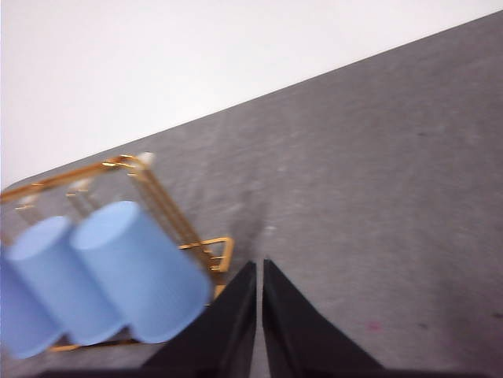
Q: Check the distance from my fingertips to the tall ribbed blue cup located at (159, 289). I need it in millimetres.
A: 191 mm.
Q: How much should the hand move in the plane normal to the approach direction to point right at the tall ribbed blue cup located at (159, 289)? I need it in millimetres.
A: 80 mm left, 109 mm down.
